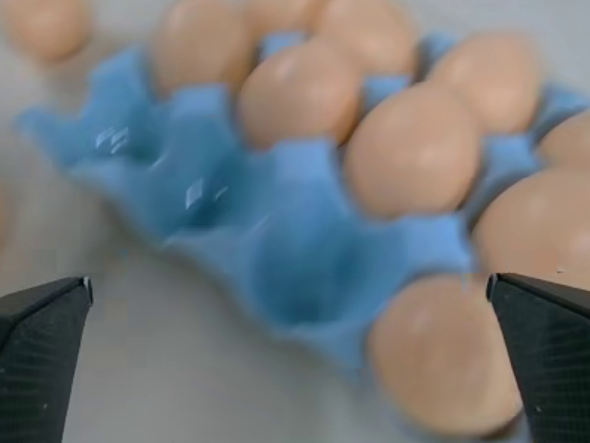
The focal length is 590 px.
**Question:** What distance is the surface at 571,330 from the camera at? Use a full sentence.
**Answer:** The surface at 571,330 lies at roughly 7.9cm from the camera.

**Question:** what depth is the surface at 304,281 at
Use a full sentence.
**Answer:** The depth of the surface at 304,281 is 18.5cm.

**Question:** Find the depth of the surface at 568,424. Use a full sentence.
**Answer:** Relative to the camera, the surface at 568,424 sits at a depth of 7.9cm.

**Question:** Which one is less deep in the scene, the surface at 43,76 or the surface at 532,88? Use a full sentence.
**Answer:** Comparing the surface at 43,76 and the surface at 532,88, the smaller distance from the camera belongs to the surface at 532,88.

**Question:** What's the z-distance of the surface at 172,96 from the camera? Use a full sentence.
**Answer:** Along the camera's viewing axis, the surface at 172,96 is 21.5cm out.

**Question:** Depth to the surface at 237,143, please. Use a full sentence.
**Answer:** Along the camera's viewing axis, the surface at 237,143 is 21.1cm out.

